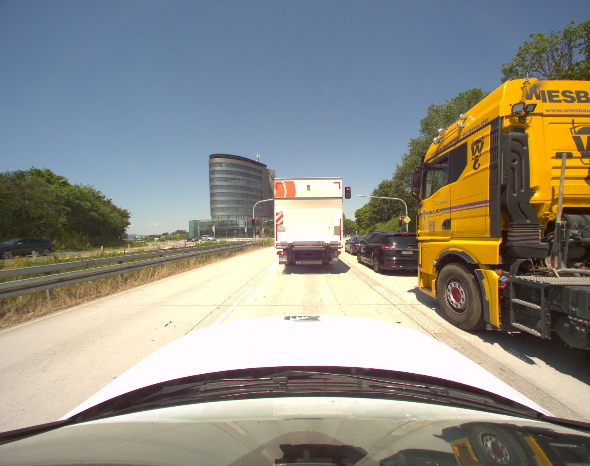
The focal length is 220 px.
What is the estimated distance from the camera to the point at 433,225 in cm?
427

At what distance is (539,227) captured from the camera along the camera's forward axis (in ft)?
9.99

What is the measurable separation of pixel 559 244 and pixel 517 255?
0.51 meters

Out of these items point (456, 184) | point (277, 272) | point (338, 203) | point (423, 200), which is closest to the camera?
point (456, 184)

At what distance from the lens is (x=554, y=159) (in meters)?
2.86

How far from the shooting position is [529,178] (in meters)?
2.96

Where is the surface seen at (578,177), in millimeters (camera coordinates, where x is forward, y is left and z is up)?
(2944, -3731, 718)

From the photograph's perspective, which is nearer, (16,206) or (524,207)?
(524,207)

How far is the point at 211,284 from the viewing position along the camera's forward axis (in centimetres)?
699

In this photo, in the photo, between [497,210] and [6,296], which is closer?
[497,210]

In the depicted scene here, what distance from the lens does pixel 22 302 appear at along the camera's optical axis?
15.1ft

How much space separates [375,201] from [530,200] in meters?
48.8

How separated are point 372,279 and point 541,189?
4950 millimetres

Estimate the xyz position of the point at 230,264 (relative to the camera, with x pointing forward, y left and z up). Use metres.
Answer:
(11.49, 3.60, -1.70)

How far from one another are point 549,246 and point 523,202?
64 cm

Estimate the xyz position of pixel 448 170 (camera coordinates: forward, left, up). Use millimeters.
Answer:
(3872, -2628, 1068)

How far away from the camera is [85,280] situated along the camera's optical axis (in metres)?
5.73

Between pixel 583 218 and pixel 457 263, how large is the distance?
5.02ft

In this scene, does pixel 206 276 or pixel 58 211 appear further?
pixel 58 211

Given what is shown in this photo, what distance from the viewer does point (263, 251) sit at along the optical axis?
64.9ft

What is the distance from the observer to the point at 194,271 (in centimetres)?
961

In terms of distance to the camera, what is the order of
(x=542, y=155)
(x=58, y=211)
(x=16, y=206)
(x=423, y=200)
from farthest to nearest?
(x=58, y=211) > (x=16, y=206) > (x=423, y=200) > (x=542, y=155)

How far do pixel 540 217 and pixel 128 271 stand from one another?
9.73 m
